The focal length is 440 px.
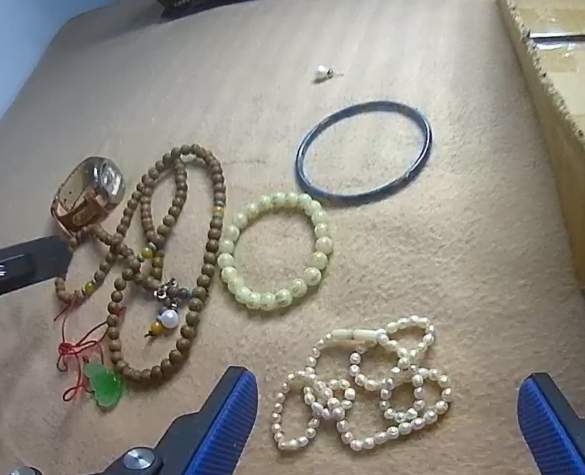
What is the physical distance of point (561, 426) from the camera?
7.0 cm

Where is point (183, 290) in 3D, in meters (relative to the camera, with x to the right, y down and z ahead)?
(-0.055, 0.026, 0.213)

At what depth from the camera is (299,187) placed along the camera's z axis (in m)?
0.223

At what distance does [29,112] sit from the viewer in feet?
1.595

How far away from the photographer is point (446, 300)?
160 millimetres

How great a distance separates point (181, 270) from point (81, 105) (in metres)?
0.296

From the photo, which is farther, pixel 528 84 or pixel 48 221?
pixel 48 221

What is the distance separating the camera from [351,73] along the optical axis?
0.261 metres

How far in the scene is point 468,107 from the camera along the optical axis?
0.688ft

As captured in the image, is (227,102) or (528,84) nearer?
(528,84)

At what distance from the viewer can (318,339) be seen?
17.3 cm

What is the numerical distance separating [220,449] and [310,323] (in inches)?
3.84

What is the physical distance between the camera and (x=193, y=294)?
0.682 ft

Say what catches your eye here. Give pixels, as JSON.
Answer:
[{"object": "pearl strand", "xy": [364, 388]}]

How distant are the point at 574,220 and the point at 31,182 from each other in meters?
0.428

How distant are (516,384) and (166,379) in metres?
0.151

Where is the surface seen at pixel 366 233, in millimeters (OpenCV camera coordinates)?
(33, -2, 191)

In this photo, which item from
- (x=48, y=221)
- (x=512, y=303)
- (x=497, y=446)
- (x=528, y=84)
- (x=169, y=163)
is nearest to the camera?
(x=497, y=446)
